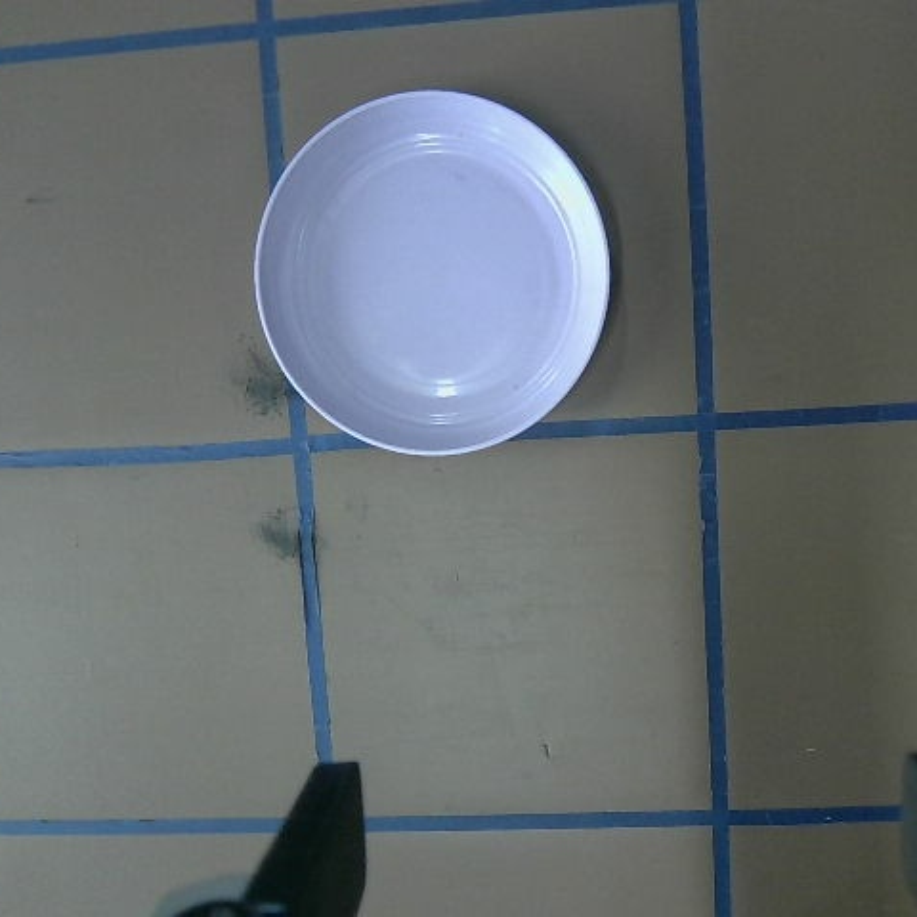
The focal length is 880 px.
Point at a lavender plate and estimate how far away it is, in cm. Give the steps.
Position in the image: (432, 272)
Edge pixels: (432, 90), (432, 455)
Size in pixels = 455 − 90 = 365 px
Actual size ≈ 19.9 cm
Depth = focal length × actual size / size in pixels = 880 × 19.9 / 365 = 48.0 cm
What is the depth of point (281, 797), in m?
0.550
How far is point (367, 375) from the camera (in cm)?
51.5
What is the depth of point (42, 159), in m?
0.522
